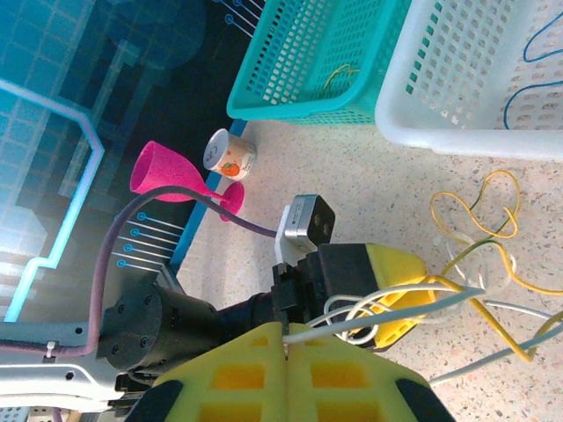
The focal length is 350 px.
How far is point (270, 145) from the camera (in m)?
0.579
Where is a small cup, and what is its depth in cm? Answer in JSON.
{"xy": [230, 156], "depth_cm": 56.7}
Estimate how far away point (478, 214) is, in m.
0.293
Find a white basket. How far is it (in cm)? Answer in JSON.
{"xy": [456, 69], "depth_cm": 29.2}
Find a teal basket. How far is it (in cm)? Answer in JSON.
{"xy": [290, 79], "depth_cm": 52.9}
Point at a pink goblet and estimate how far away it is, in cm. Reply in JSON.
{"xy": [159, 167], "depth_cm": 49.5}
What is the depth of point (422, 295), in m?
0.226
